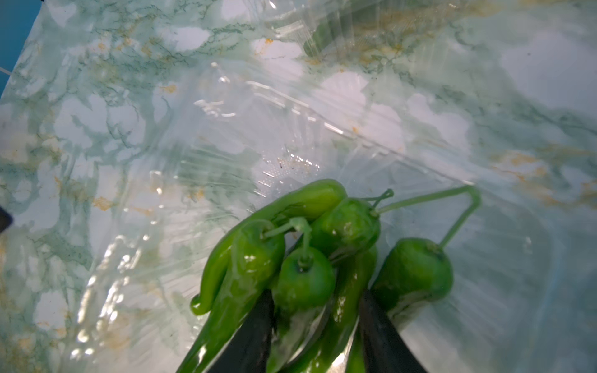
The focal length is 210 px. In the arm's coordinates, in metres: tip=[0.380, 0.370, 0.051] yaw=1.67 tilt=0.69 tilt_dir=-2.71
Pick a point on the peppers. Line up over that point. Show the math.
Peppers: pixel (345, 223)
Going straight down, the gripper lands at: (310, 301)
Offset right in the image ≈ 0.016 m
Offset up in the image ≈ 0.034 m
Image right, in the arm's axes = (cos(yaw), sin(yaw)) = (cos(1.67), sin(1.67)) = (-0.099, 0.995)
Image up, in the arm's axes = (-sin(yaw), cos(yaw)) = (-0.995, -0.099)
Move = offset right × image right + offset up × image up = 0.016 × (-0.099, 0.995) + 0.034 × (-0.995, -0.099) = (-0.035, 0.013) m
Goal = tip + move = (0.380, 0.370) + (-0.035, 0.013) = (0.345, 0.383) m
Distance to move = √((-0.035)² + 0.013²) = 0.037 m
Lined up before the move (within 0.02 m)? 0.037 ≥ 0.02, so no
